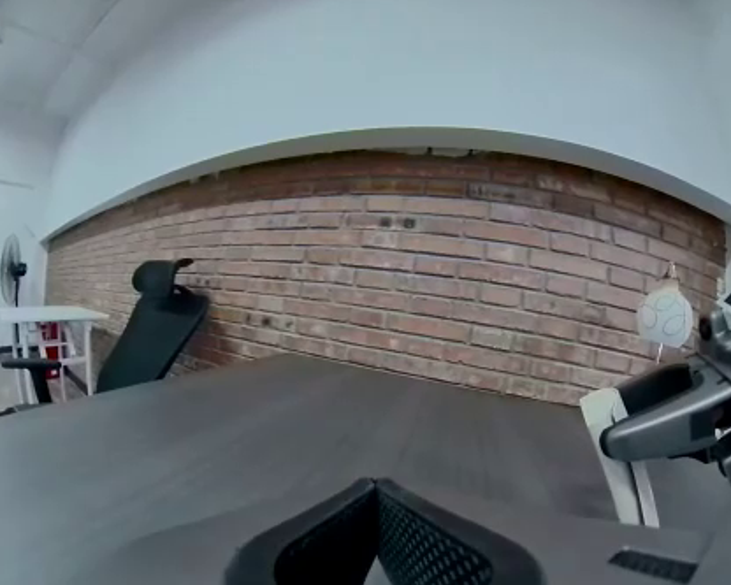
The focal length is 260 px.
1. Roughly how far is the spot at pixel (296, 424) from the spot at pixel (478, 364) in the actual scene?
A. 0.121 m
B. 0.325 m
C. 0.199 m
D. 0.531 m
D.
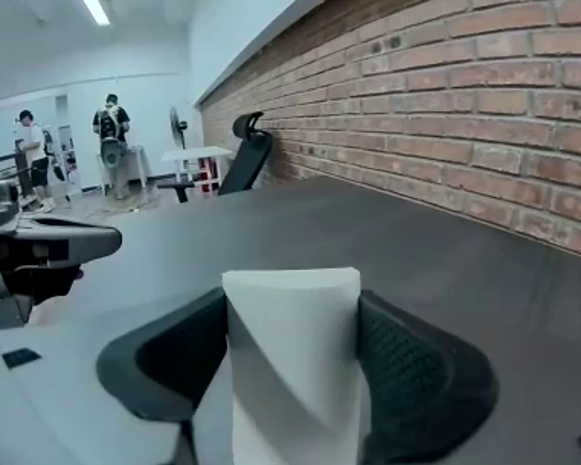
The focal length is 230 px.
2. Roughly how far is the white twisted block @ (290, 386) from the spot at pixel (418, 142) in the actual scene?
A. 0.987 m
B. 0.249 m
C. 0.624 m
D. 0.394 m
C.
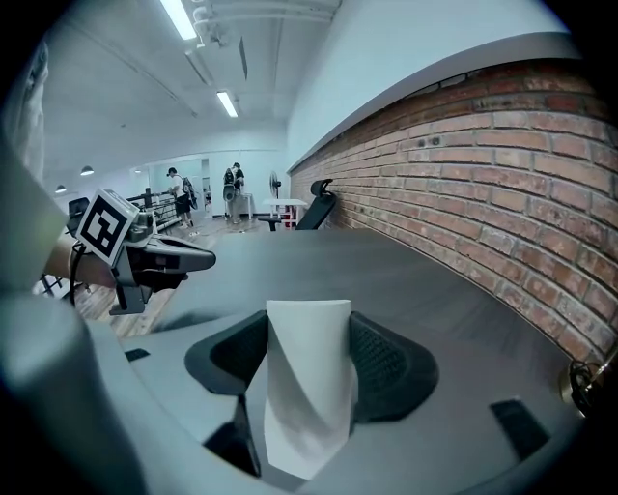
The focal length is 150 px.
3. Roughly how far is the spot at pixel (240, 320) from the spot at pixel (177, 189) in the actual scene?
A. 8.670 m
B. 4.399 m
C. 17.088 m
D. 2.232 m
B.
